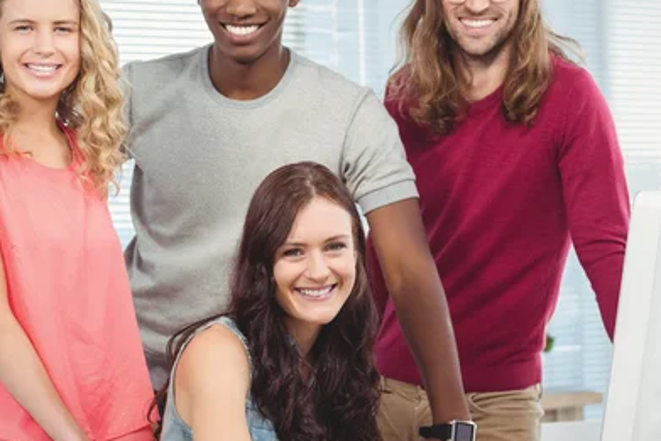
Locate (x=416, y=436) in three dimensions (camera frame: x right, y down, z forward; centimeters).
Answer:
(16, 40, 256)

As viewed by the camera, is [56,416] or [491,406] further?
[491,406]

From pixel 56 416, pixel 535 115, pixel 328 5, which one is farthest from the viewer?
pixel 328 5

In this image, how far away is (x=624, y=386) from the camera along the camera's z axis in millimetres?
1838

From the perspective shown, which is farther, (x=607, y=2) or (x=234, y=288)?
(x=607, y=2)

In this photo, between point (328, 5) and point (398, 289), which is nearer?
point (398, 289)

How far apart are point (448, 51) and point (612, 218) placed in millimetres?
457

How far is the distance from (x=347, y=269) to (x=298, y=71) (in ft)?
1.45

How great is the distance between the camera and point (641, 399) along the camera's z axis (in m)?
1.84

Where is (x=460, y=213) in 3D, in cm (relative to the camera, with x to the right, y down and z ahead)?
(24, -1, 258)

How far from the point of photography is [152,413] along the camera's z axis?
2.18 m

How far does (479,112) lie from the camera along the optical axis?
2575 mm

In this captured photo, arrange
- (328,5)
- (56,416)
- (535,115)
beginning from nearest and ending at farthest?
1. (56,416)
2. (535,115)
3. (328,5)

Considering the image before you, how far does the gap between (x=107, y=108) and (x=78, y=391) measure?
453mm

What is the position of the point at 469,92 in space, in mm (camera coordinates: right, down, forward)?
(261, -242, 2616)

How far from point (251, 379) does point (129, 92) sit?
66 cm

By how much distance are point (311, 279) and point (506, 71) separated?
71 cm

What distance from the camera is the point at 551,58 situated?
8.53 feet

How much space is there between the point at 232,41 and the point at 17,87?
0.37 metres

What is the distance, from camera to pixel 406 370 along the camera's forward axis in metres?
2.59

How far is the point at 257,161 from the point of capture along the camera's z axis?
92.2 inches

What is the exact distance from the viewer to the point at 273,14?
91.5 inches

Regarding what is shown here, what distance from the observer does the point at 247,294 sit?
2.07 metres
